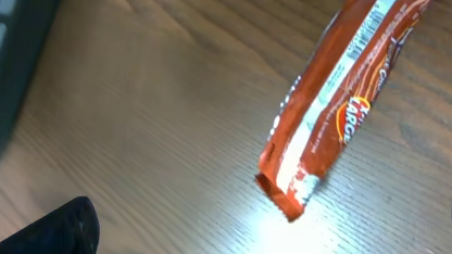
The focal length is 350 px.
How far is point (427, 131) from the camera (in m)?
0.219
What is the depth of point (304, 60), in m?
0.250
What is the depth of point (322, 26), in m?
0.246
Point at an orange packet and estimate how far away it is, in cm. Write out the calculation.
Location: (335, 91)
Endpoints: (308, 61), (374, 100)
Apparent span = sqrt((374 - 308)^2 + (100 - 61)^2) = 77 px
Actual span: about 4.9 cm
Distance = focal length * actual span / apparent span = 350 * 4.9 / 77 = 22.3 cm
